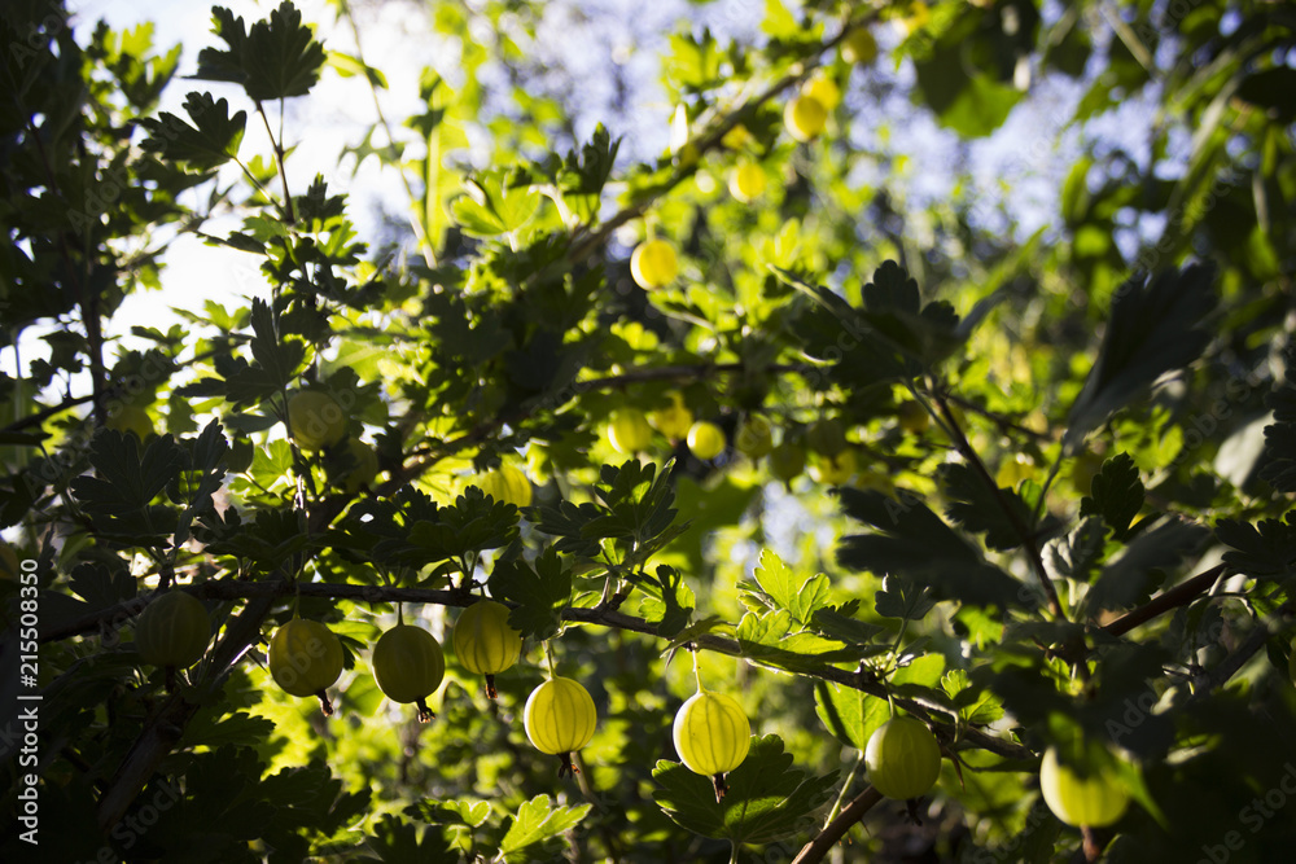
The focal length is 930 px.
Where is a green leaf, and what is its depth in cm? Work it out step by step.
Location: (747, 797)
Edge pixels: (653, 799), (831, 794)
Size in pixels = √((831 − 653)² + (799 − 794)²) = 178 px
Real size ≈ 4.6 cm
Depth = focal length × real size / size in pixels = 930 × 4.6 / 178 = 24.0 cm
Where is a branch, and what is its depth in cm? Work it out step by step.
Location: (577, 618)
Edge pixels: (48, 634), (1028, 750)
Size in pixels = √((1028 − 48)² + (750 − 634)²) = 987 px
Real size ≈ 23.3 cm
Depth = focal length × real size / size in pixels = 930 × 23.3 / 987 = 22.0 cm
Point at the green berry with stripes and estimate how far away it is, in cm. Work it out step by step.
Location: (173, 631)
Edge pixels: (145, 662), (200, 601)
Size in pixels = √((200 − 145)² + (662 − 601)²) = 82 px
Real size ≈ 1.8 cm
Depth = focal length × real size / size in pixels = 930 × 1.8 / 82 = 20.4 cm
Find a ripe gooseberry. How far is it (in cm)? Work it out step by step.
Location: (712, 736)
Edge pixels: (705, 691), (719, 798)
Size in pixels = √((719 − 705)² + (798 − 691)²) = 108 px
Real size ≈ 2.6 cm
Depth = focal length × real size / size in pixels = 930 × 2.6 / 108 = 22.4 cm
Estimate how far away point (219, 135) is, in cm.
27.1
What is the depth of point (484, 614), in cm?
22.6
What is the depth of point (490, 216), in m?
0.34
